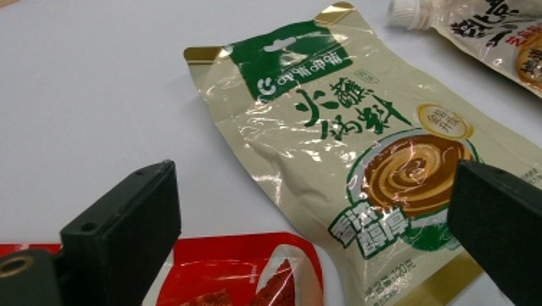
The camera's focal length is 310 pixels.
| depth order the red snack packet at pixel column 249, row 286 vs point column 98, row 59 - farther | Point column 98, row 59. |
| proximity winner point column 495, row 293 vs point column 393, row 72 | Point column 495, row 293. |
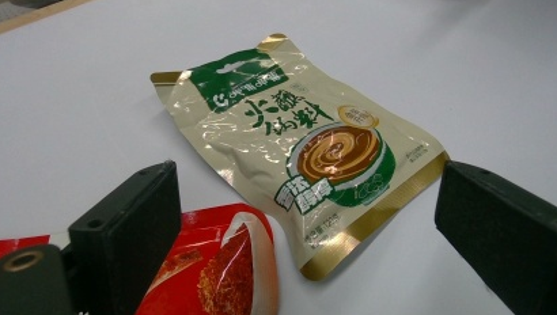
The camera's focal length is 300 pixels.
| depth order the red snack packet at pixel column 222, row 273 vs point column 25, row 220 - farther | Point column 25, row 220. |
| proximity winner point column 253, row 190 vs point column 129, row 125 | Point column 253, row 190. |
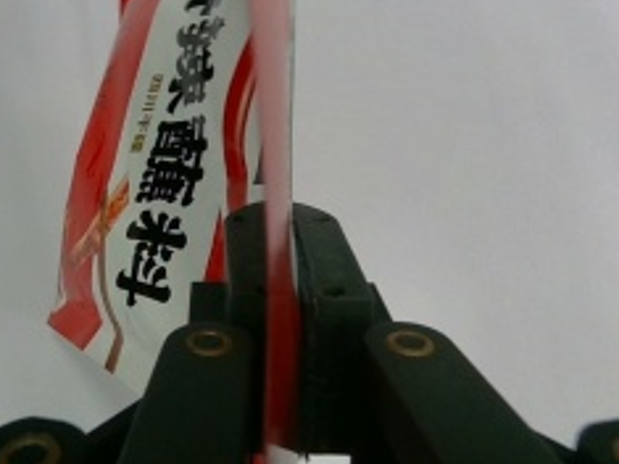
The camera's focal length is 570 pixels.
| depth order point column 330, row 138 vs the red-and-white sauce packet at pixel column 198, row 122 - farther | Point column 330, row 138. |
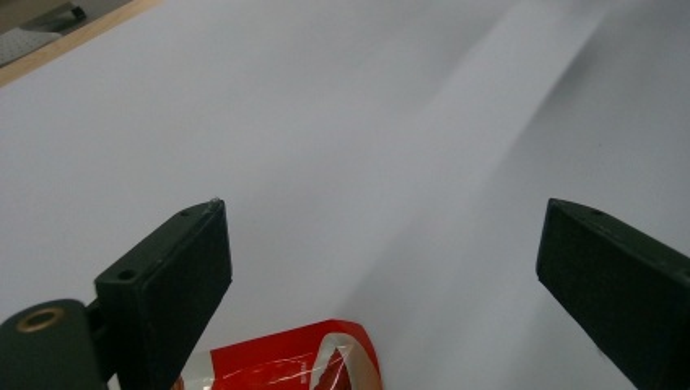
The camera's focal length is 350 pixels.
| depth order point column 233, row 190 vs the red packet at pixel column 326, row 359 - farther | Point column 233, row 190. |
